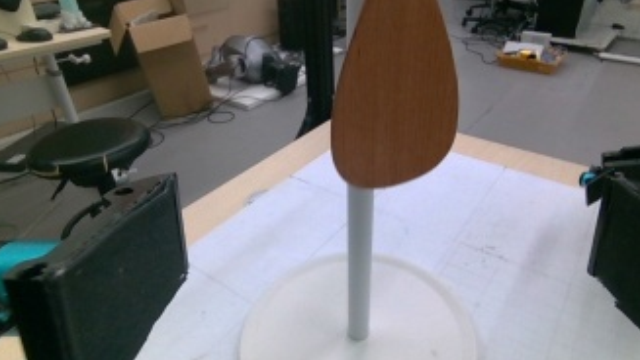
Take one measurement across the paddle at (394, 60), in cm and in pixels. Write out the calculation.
Physical size: about 5.3 cm
Edges: (345, 60), (453, 60)
Size in the image = 453 - 345 = 108 px
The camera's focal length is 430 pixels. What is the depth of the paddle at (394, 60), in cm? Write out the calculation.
Distance from the camera = focal length * physical size / size in the image = 430 * 5.3 / 108 = 21.1 cm
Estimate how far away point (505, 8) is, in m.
4.347
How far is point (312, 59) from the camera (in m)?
1.510
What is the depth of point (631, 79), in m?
2.784
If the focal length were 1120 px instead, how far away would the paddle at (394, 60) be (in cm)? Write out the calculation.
Distance from the camera = focal length * physical size / size in the image = 1120 * 5.3 / 108 = 55.0 cm
